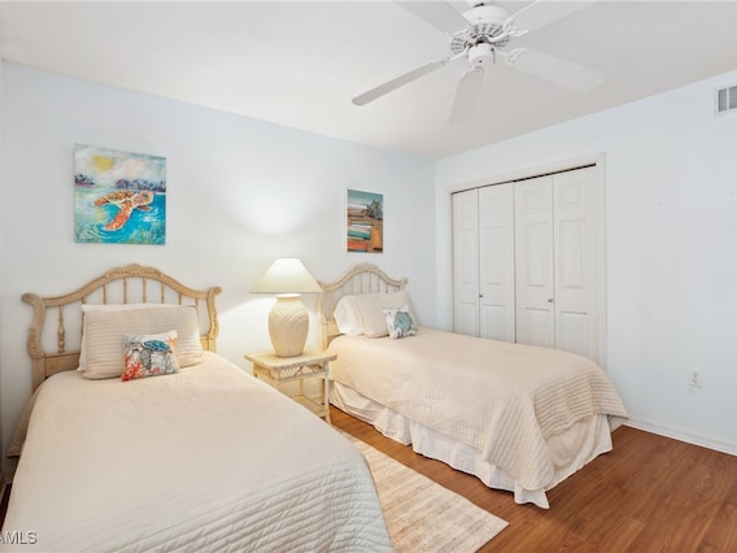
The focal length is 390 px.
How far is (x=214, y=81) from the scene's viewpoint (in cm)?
246

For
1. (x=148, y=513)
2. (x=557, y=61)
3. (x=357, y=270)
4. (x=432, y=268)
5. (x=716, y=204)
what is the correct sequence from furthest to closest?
(x=432, y=268), (x=357, y=270), (x=716, y=204), (x=557, y=61), (x=148, y=513)

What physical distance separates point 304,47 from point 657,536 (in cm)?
296

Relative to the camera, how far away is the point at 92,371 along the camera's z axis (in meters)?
2.07

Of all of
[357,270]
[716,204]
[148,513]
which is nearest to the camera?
[148,513]

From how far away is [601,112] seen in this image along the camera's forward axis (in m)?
3.14

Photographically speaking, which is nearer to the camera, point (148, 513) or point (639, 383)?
point (148, 513)

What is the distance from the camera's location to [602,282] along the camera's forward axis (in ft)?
10.3

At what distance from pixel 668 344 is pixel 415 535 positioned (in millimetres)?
2327

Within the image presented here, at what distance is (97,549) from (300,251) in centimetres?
261

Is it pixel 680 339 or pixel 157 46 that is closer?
pixel 157 46

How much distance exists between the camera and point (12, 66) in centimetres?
219

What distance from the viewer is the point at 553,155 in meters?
3.45

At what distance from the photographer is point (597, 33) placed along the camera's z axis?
2045mm

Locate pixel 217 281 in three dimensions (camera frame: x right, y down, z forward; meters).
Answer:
(-1.15, 0.04, 2.92)

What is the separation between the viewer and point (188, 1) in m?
1.74

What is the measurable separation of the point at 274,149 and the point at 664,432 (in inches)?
145

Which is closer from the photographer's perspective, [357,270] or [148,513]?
[148,513]

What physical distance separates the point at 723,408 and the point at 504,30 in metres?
2.79

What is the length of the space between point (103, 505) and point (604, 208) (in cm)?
355

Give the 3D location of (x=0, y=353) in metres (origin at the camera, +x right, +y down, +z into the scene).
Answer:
(-2.06, 0.43, 2.12)

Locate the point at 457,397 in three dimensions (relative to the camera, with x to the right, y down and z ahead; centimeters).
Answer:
(54, 74, 235)

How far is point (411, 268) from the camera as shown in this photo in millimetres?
4228
